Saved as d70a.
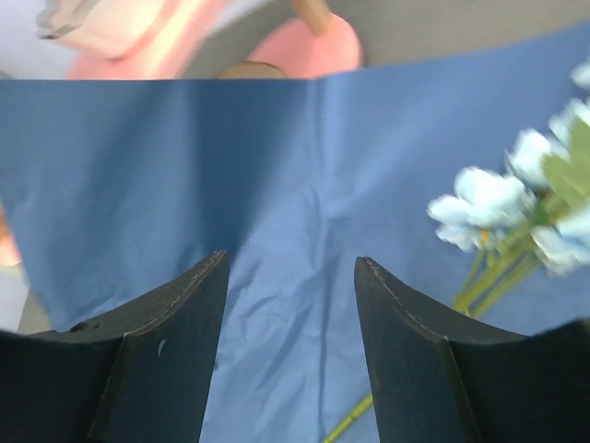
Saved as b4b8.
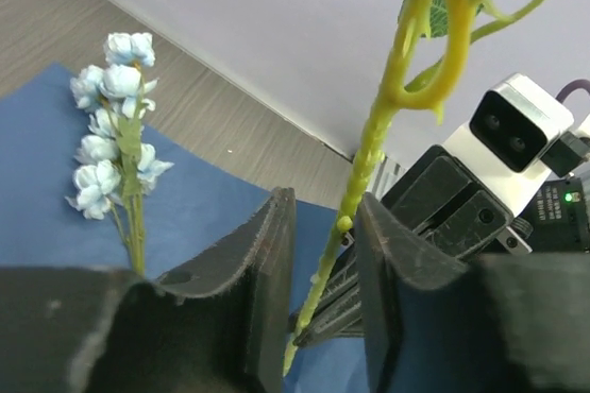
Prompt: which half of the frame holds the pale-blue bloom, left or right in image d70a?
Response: right

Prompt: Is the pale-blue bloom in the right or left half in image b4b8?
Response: left

